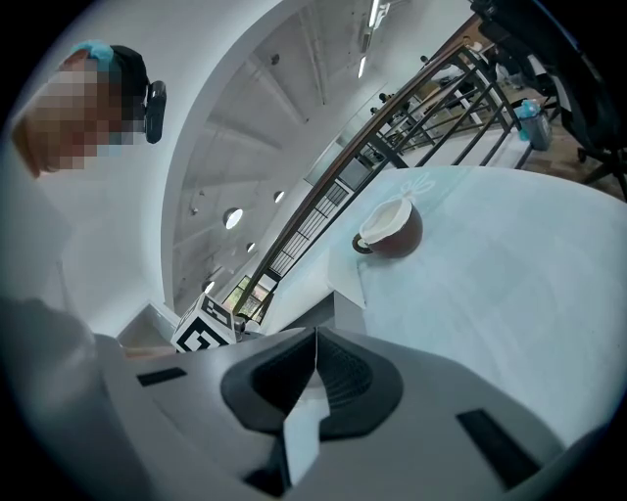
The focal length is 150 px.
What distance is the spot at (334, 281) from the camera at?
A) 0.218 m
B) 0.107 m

A)

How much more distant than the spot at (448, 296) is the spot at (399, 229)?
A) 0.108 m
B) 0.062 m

B)

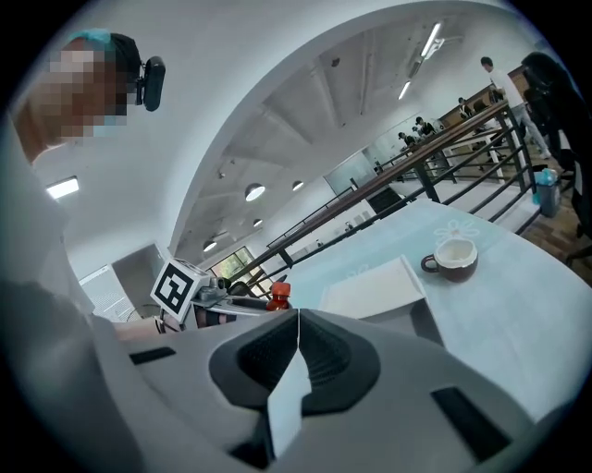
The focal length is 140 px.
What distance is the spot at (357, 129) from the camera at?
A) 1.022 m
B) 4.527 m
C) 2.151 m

B)

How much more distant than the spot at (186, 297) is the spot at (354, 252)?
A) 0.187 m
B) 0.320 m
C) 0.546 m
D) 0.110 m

C)

